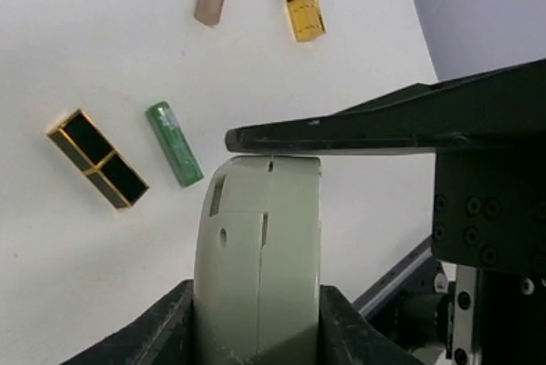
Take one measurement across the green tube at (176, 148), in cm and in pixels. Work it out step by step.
True span ≈ 6.8 cm
Edge pixels: (155, 104), (193, 184)
Span in the image = √((193 - 155)² + (184 - 104)²) = 89 px
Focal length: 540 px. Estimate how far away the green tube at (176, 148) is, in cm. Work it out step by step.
Distance = focal length × true span / span in the image = 540 × 6.8 / 89 = 41.3 cm
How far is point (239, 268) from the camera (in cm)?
12.0
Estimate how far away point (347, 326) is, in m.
0.106
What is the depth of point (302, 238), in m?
0.124
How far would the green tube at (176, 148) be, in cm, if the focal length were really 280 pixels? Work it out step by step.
Distance = focal length × true span / span in the image = 280 × 6.8 / 89 = 21.4 cm
